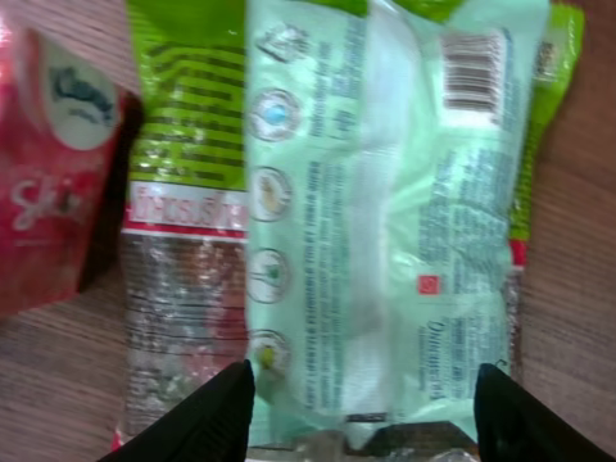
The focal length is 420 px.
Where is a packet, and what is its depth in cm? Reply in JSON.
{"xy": [40, 104], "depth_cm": 10.0}
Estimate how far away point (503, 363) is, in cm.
11.5
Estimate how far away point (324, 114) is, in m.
0.093
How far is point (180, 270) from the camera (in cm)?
11.9
